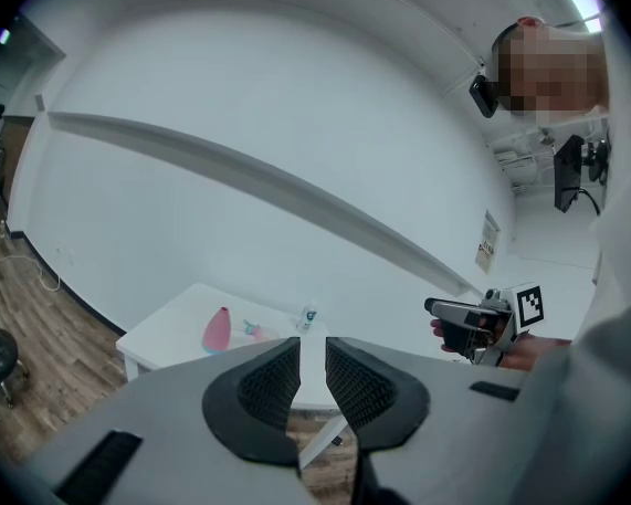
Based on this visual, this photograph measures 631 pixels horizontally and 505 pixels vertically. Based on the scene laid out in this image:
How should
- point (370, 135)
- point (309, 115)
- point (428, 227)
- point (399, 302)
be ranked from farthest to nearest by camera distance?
point (399, 302)
point (428, 227)
point (370, 135)
point (309, 115)

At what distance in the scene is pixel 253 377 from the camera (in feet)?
0.219

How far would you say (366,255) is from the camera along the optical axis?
1.090m

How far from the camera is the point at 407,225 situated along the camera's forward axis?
97.2 centimetres

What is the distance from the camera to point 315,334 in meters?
0.853

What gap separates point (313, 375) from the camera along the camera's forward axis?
523 millimetres

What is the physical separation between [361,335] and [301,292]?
0.584m

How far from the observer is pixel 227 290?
3.013 ft

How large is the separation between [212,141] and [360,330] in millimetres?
1502

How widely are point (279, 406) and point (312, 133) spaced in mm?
1040

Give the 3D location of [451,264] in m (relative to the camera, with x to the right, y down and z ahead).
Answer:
(1.068, 0.088, 1.099)

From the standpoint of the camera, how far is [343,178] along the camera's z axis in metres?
0.860

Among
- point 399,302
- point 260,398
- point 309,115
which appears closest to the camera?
point 260,398

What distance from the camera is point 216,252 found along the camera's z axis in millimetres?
891

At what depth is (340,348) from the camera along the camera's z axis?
9.1 centimetres

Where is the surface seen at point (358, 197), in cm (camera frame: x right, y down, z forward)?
(23.8, -30.7, 88.7)

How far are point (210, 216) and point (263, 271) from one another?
0.452 meters

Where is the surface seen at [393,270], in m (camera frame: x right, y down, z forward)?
(0.573, 0.127, 1.149)

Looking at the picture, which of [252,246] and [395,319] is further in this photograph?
[395,319]

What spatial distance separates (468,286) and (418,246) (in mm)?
934

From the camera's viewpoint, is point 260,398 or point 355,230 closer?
point 260,398

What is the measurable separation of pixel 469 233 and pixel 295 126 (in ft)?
5.097

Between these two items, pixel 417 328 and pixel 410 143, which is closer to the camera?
pixel 410 143
